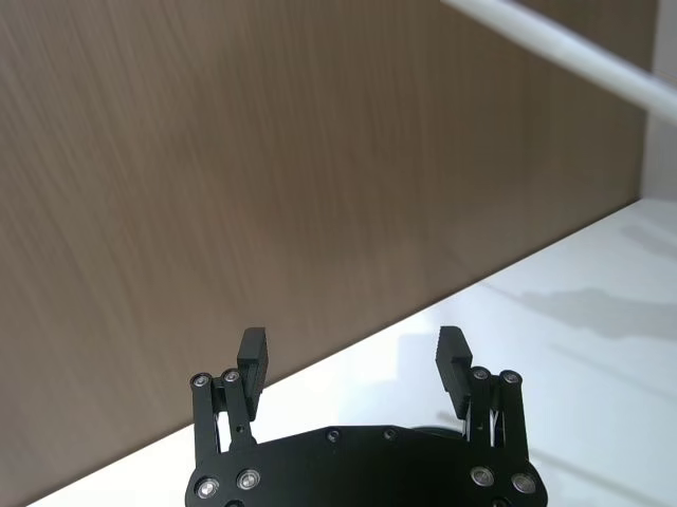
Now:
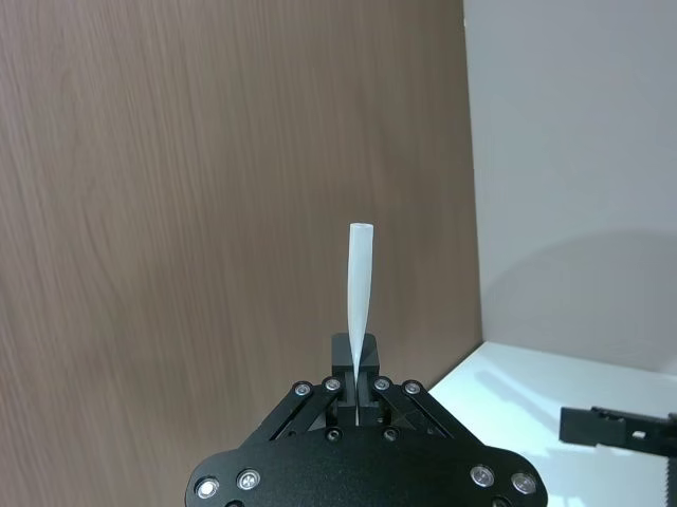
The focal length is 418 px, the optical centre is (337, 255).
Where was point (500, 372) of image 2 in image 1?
[656, 228]
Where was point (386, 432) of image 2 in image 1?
on the gripper
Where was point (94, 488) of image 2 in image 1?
[194, 263]
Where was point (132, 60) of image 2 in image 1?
out of view
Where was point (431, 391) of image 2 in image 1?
[558, 242]
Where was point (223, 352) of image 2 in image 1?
[311, 154]
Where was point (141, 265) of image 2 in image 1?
[218, 43]
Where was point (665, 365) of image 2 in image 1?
out of view
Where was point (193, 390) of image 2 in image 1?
[280, 188]
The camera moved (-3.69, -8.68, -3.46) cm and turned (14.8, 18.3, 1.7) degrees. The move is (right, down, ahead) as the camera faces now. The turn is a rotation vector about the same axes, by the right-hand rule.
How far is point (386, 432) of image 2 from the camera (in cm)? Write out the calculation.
In image 1: it moves with the camera, so can't triangulate
Depth ≈ 13.5 cm
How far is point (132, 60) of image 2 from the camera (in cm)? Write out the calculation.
In image 1: out of view, so can't triangulate
Depth ≈ 32.6 cm
